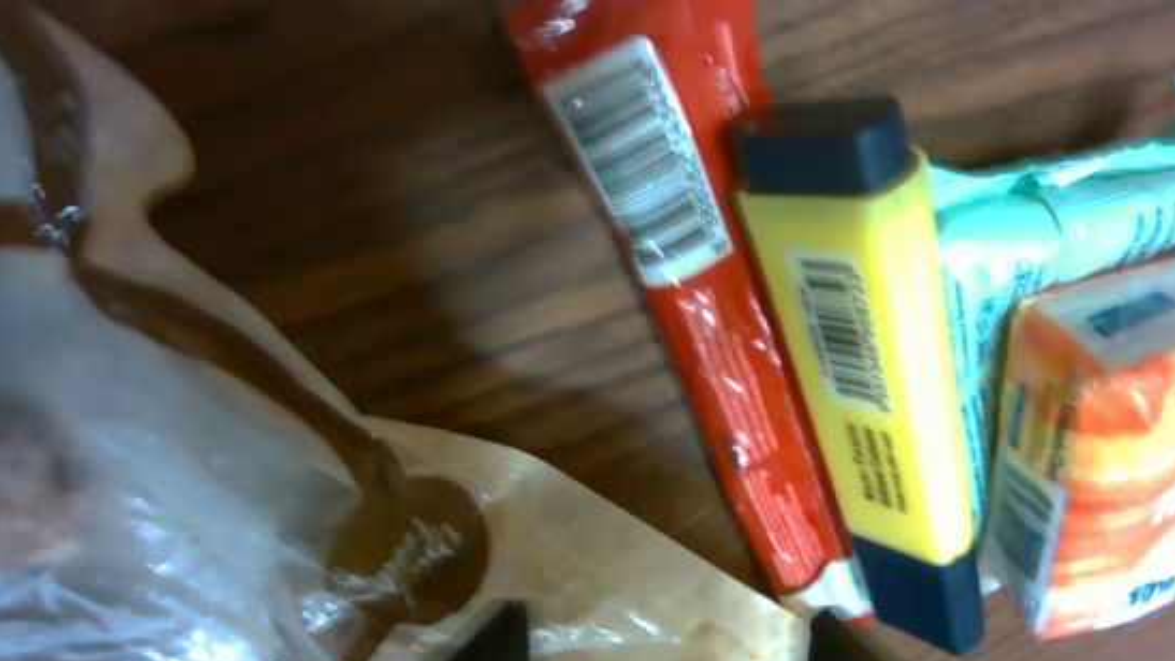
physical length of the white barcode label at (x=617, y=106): 30 millimetres.
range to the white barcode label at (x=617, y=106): 86 millimetres.
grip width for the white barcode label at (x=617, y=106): 14 millimetres.
